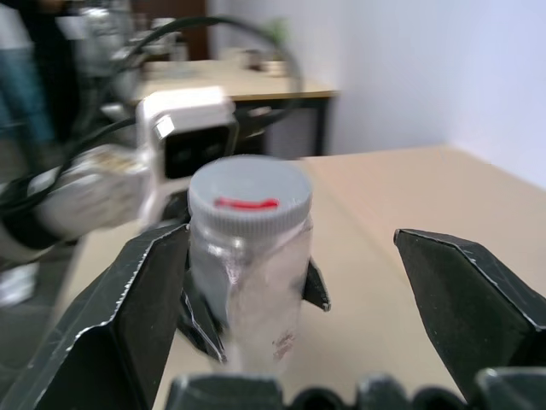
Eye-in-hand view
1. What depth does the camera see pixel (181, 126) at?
Somewhere near 0.170 m.
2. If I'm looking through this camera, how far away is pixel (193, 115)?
Approximately 0.177 m.
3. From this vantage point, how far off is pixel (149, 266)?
Estimated at 0.069 m.
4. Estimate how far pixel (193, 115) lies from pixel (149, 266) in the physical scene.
It comes to 0.124 m.
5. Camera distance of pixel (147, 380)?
Roughly 0.066 m.
